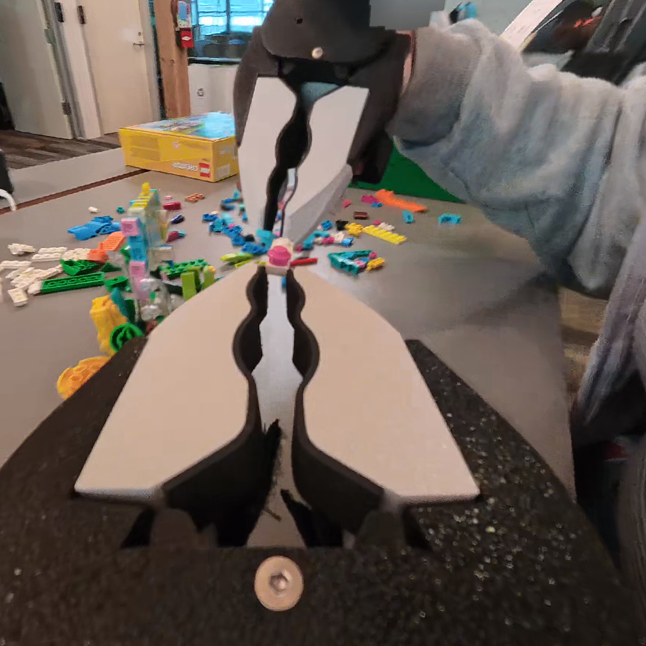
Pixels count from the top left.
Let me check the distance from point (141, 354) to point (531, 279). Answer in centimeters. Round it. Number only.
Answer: 39
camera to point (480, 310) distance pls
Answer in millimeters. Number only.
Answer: 345
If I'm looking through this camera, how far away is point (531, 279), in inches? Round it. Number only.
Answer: 16
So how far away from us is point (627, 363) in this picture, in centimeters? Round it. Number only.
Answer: 28
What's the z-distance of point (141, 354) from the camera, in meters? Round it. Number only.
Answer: 0.09
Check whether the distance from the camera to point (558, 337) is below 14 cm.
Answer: no
